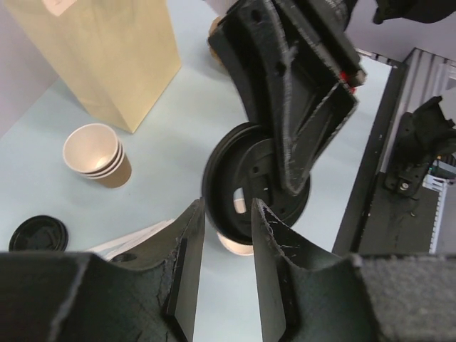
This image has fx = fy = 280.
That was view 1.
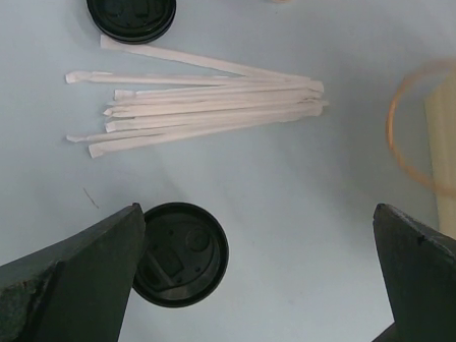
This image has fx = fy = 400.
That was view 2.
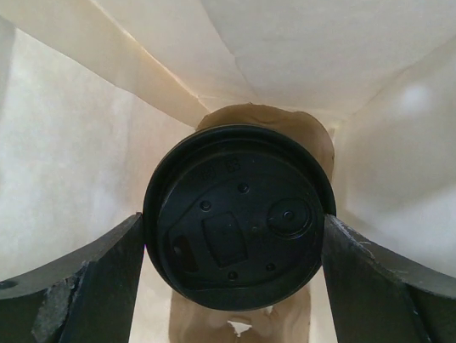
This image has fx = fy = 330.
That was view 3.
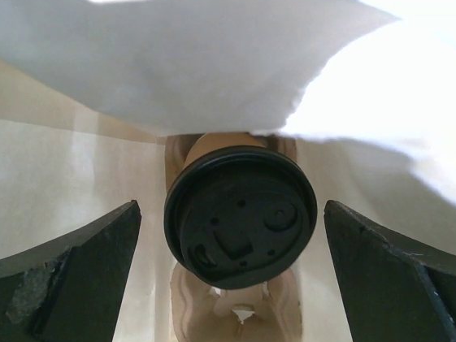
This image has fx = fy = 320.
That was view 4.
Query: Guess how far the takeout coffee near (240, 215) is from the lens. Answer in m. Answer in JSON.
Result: {"answer_m": 0.176}
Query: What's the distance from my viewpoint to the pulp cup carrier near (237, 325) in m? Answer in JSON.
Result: {"answer_m": 0.286}
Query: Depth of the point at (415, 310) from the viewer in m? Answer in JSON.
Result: {"answer_m": 0.075}
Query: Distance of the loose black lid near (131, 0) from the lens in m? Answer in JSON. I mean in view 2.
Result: {"answer_m": 0.445}
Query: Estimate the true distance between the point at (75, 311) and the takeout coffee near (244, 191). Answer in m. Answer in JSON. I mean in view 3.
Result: {"answer_m": 0.076}
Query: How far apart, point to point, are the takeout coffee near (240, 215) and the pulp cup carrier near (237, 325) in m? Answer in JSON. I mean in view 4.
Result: {"answer_m": 0.160}
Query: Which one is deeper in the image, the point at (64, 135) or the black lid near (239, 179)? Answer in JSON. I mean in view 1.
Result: {"answer": "point at (64, 135)"}
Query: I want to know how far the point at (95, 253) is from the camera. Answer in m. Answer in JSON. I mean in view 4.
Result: {"answer_m": 0.105}
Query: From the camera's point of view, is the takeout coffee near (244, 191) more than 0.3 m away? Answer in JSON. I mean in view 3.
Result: {"answer": false}
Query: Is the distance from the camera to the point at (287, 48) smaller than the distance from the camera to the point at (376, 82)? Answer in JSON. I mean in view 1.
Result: {"answer": true}
